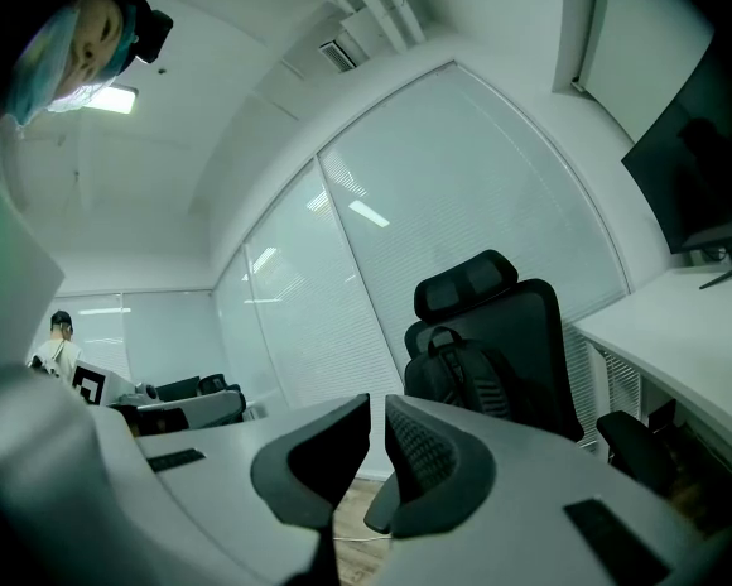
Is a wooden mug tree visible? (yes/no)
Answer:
No
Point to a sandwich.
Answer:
I can't tell, because I don't see any sandwich.
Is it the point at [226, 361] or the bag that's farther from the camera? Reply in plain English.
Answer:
The point at [226, 361] lies farther out.
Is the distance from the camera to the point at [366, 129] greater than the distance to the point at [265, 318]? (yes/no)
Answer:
No
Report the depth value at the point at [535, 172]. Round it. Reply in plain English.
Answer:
Somewhere near 59 centimeters.
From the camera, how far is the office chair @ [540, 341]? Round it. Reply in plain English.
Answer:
44 centimeters from the camera.
